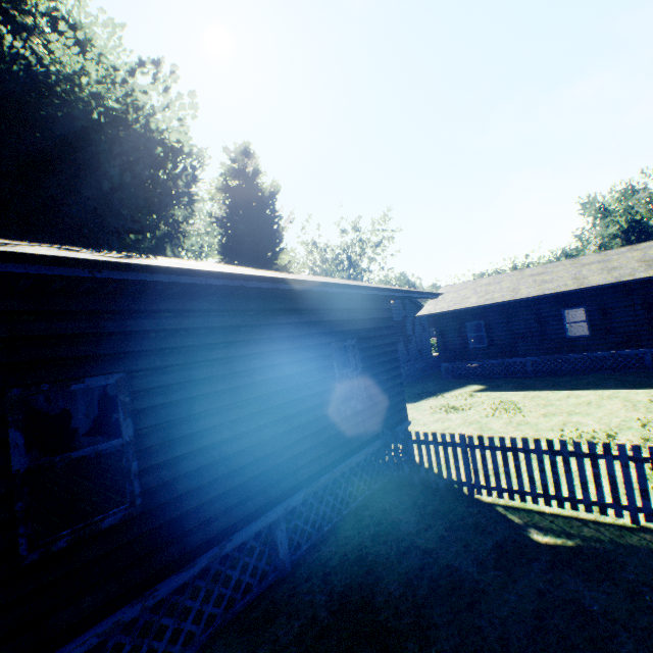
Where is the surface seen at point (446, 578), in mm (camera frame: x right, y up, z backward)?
(1713, -3593, -4664)

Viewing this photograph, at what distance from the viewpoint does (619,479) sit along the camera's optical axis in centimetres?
661

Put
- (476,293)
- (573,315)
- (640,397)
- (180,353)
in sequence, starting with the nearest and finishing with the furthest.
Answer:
(180,353), (640,397), (476,293), (573,315)

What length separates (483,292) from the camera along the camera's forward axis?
21.2 metres

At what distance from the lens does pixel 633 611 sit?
12.4ft

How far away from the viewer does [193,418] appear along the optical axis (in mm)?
4387

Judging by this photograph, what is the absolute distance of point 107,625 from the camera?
129 inches

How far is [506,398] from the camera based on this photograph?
1449 centimetres

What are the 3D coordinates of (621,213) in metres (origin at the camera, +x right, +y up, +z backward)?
(57.31, 21.87, -63.34)

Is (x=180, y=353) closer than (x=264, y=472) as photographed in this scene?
Yes

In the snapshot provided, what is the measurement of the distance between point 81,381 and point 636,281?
818 inches

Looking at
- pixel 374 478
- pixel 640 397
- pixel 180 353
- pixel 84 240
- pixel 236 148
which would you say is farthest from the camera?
pixel 236 148

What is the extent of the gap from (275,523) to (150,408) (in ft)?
9.20

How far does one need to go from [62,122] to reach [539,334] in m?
24.1

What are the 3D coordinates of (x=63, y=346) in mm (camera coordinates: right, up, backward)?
(-2747, -208, -3414)

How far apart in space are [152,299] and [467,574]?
19.0 feet

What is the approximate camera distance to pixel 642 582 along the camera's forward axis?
13.6 ft

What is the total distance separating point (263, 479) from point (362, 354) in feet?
12.3

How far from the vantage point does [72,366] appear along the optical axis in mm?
3449

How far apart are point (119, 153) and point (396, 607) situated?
2096 centimetres

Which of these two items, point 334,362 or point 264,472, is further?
point 334,362

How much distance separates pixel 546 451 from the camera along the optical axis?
19.4 ft

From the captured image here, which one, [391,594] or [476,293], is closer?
[391,594]
